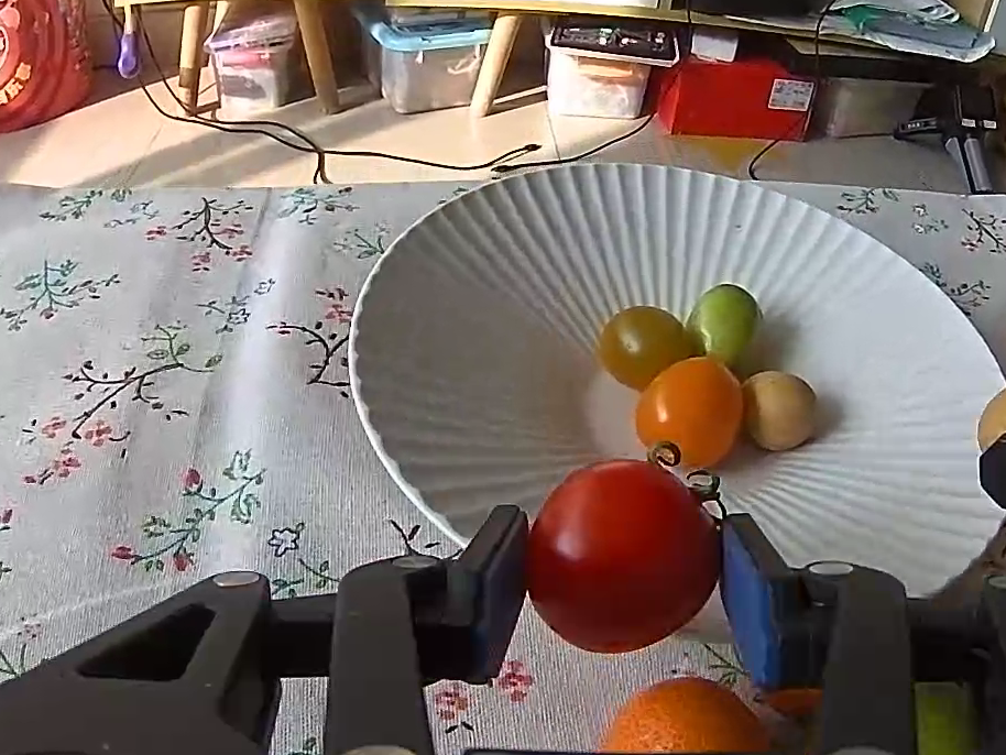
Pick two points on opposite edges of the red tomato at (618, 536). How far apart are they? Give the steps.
Physical size ≈ 3.4 cm
Endpoints: (600, 462), (646, 647)
Size in the image = √((646 - 600)² + (647 - 462)²) = 191 px
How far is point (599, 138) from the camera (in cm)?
114.7
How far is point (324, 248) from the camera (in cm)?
31.2
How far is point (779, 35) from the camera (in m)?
1.140
